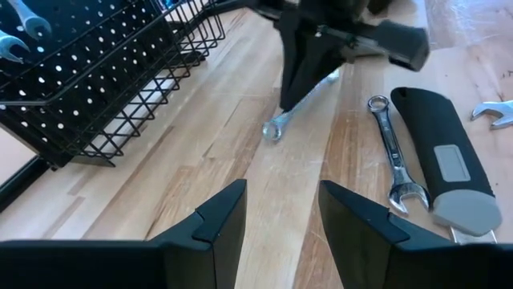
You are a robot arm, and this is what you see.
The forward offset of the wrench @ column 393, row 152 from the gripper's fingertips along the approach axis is 9.3 cm.
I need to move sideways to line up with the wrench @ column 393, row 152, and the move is 9.6 cm to the right.
